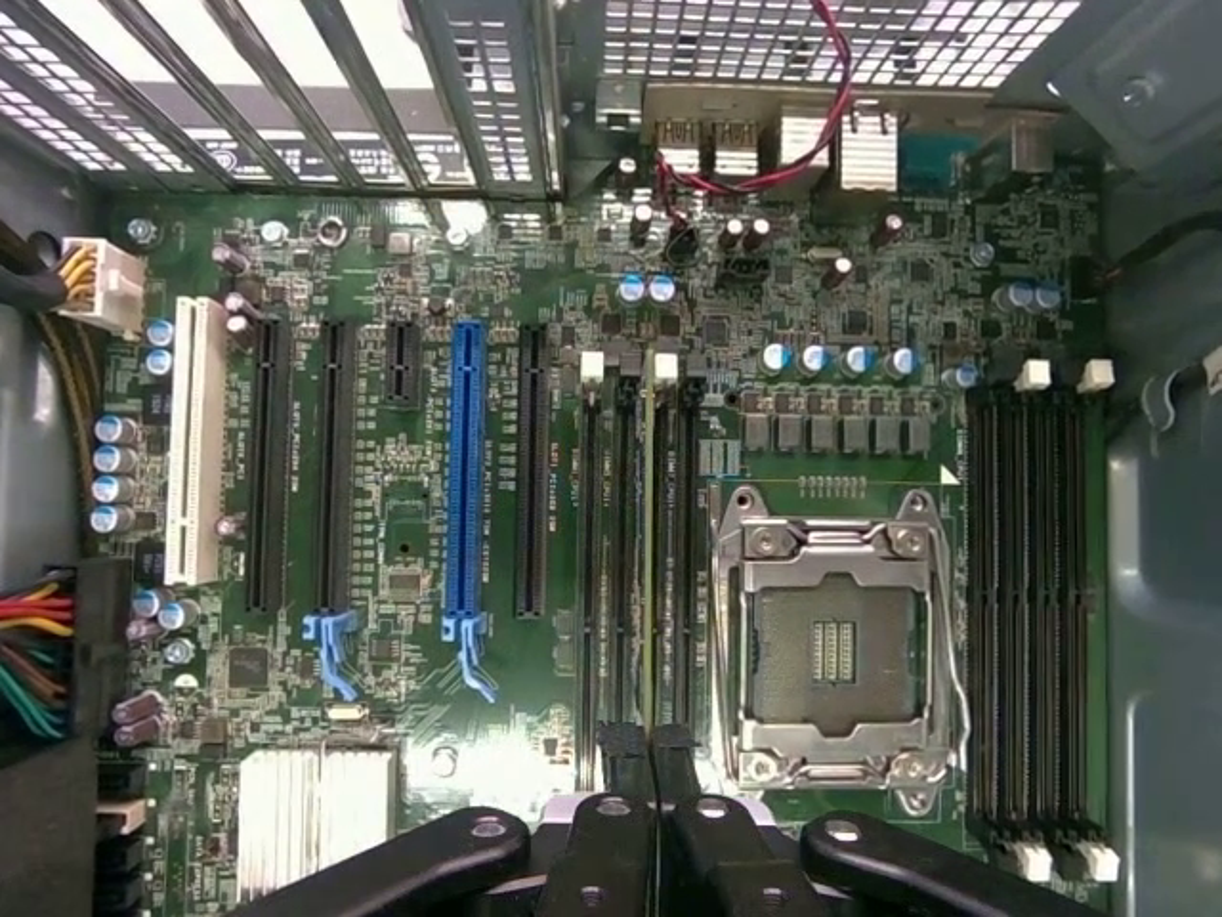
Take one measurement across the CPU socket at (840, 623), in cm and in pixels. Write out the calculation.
Physical size ≈ 8.4 cm
Opposite edges: (840, 518), (840, 786)
Size in the image = 786 - 518 = 268 px
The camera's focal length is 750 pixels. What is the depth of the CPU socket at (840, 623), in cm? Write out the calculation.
Depth = focal length · physical size / size in the image = 750 · 8.4 / 268 = 23.5 cm
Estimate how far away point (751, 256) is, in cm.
23.7
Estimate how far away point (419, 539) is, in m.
0.24
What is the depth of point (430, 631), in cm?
23.8
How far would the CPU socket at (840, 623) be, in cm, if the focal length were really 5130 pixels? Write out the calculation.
Depth = focal length · physical size / size in the image = 5130 · 8.4 / 268 = 160.8 cm
